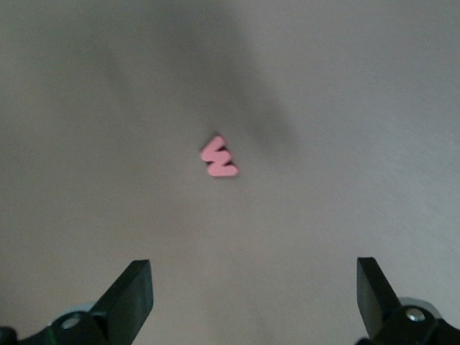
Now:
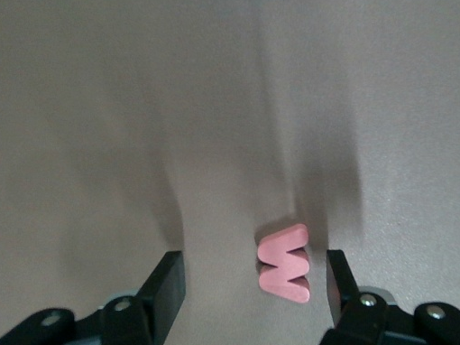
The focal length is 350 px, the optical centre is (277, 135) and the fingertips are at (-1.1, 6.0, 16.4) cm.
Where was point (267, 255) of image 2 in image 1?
[207, 157]
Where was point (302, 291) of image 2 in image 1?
[232, 169]
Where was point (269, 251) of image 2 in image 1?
[207, 154]
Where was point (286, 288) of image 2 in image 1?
[223, 170]
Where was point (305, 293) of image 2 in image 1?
[234, 170]
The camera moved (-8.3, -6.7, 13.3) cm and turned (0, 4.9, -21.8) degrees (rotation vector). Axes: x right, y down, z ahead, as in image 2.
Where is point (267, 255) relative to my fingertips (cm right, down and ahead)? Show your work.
In image 1: (207, 157)
Lens distortion: small
Without the rotation = (207, 157) rotated by (0, -4.9, 21.8) degrees = (173, 124)
Shift in y = 124 - 255 = -131 px
Pixels from centre = 124 - 135 = -11 px
Depth = (focal length · move down - pixels from centre · move ahead) / shift = (350 · (-6.7) - (-11) · 13.3) / (-131) = (-2345 - (-146.3)) / (-131) = -2198.7 / (-131) = 16.8 cm
Right of the camera = (x - centre x) · depth / focal length = (267 - 277) · 16.8 / 350 = -0.5 cm
Down from the camera = (y - centre y) · depth / focal length = (255 - 135) · 16.8 / 350 = 5.8 cm
From the fingertips = (right, down, depth) - fingertips = (-0.5, 5.8, 16.8) - (-1.1, 6.0, 16.4) = (0.6, -0.2, 0.4) cm
Between the fingers? yes
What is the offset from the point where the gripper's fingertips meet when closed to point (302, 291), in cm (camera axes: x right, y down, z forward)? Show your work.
In image 1: (232, 169)
Lens distortion: small
Without the rotation = (232, 169) rotated by (0, -4.9, 21.8) degrees = (192, 144)
Shift in y = 144 - 291 = -147 px
Pixels from centre = 144 - 135 = 9 px
Depth = (focal length · move down - pixels from centre · move ahead) / shift = (350 · (-6.7) - 9 · 13.3) / (-147) = (-2345 - 119.7) / (-147) = -2464.7 / (-147) = 16.8 cm
Right of the camera = (x - centre x) · depth / focal length = (302 - 277) · 16.8 / 350 = 1.2 cm
Down from the camera = (y - centre y) · depth / focal length = (291 - 135) · 16.8 / 350 = 7.5 cm
From the fingertips = (right, down, depth) - fingertips = (1.2, 7.5, 16.8) - (-1.1, 6.0, 16.4) = (2.3, 1.5, 0.4) cm
Between the fingers? maybe
